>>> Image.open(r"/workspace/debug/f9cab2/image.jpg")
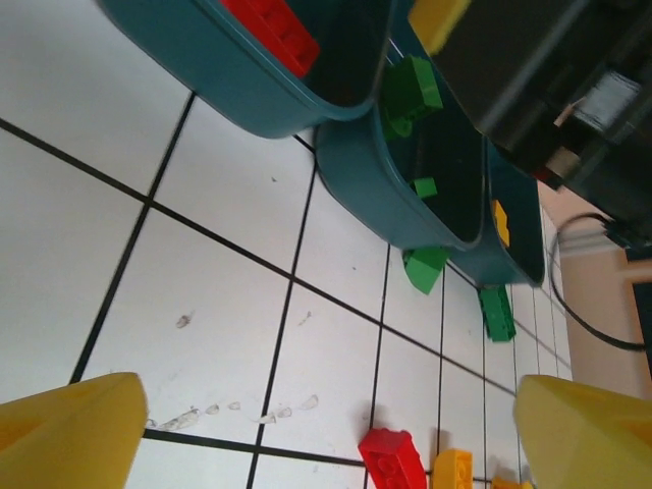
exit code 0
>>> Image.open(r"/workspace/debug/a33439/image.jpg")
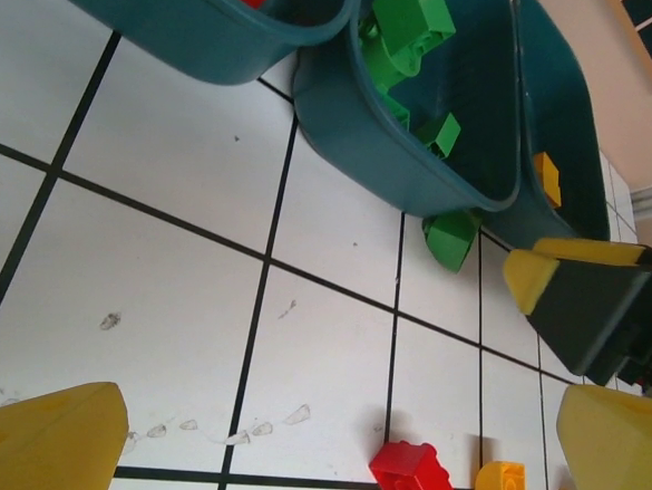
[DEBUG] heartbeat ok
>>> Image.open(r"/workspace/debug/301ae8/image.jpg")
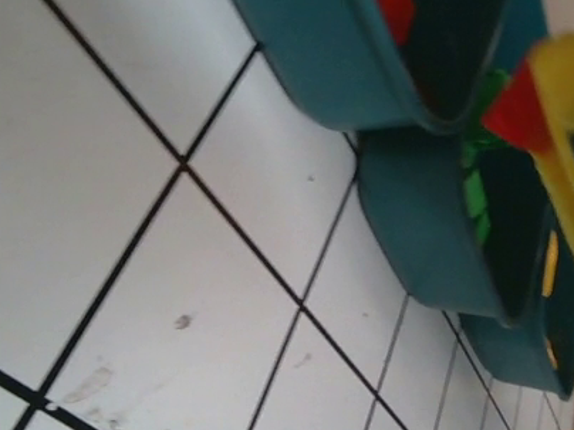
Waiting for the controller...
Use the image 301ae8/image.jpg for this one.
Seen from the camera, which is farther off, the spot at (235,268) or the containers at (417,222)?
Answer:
The containers at (417,222)
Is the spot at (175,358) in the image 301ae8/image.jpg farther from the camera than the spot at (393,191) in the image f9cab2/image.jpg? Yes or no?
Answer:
No
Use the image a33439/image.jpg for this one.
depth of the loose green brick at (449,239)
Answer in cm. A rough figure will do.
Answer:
Approx. 31 cm
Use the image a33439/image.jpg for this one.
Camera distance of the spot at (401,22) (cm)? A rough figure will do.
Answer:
Approx. 27 cm
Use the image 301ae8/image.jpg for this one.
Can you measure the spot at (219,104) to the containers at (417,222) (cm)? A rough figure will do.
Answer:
Approx. 13 cm
